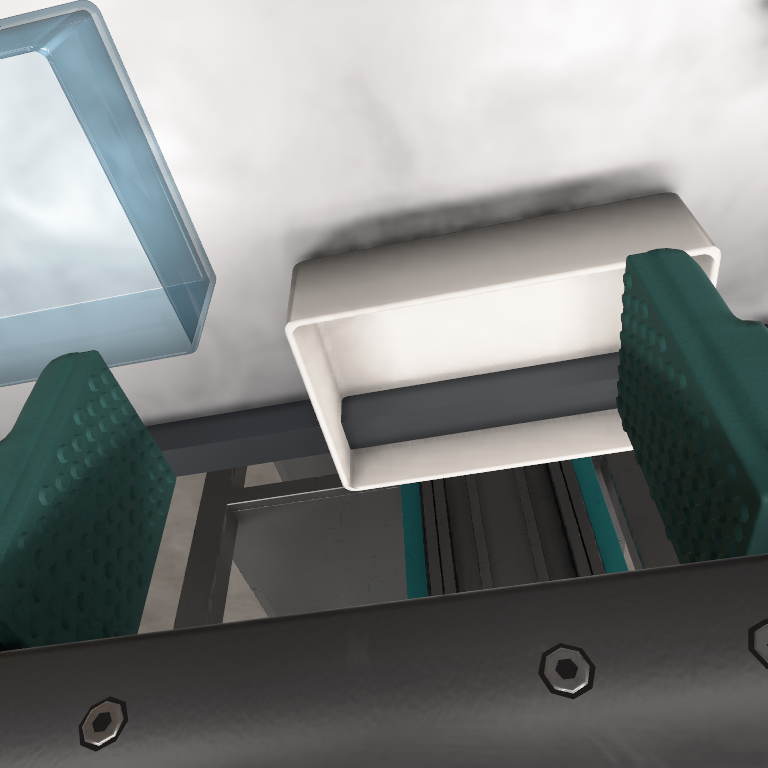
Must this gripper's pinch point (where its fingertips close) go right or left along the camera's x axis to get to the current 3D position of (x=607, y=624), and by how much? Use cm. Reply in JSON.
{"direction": "right", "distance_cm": 2.3}

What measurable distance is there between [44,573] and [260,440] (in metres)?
0.31

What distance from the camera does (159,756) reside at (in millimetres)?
60

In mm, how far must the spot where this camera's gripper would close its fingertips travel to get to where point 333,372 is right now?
272

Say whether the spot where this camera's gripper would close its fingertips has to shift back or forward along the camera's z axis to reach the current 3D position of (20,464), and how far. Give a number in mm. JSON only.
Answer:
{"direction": "back", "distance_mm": 28}

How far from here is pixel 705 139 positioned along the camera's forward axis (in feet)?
1.04

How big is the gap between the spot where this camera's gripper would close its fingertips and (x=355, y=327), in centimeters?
25.3

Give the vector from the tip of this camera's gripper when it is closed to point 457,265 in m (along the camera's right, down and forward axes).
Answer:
(0.037, -0.056, 0.189)

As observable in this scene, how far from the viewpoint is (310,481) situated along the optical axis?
827 millimetres

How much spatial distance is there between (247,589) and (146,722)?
2241 millimetres

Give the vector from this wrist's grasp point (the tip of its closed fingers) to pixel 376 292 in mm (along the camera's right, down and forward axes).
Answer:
(-1, -42, 186)

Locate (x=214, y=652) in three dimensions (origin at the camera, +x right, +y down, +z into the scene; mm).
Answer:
(-17, 27, 67)

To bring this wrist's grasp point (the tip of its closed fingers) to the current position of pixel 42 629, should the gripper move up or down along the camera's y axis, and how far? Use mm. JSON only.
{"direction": "down", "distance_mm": 36}

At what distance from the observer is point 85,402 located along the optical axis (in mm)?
117

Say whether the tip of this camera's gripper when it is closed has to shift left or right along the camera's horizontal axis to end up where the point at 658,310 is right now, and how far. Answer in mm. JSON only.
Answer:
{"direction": "right", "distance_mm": 44}

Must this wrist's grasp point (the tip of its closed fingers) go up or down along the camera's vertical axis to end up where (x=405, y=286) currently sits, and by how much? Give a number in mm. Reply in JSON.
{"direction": "up", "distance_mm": 45}

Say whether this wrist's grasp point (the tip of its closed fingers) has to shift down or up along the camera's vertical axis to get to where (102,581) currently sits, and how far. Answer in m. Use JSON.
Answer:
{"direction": "down", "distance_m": 0.034}

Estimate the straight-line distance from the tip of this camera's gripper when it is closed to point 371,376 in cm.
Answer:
27.7

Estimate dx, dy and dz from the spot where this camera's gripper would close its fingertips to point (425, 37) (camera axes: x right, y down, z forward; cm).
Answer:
(2.0, -14.5, 15.2)

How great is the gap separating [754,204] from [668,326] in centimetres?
29.4
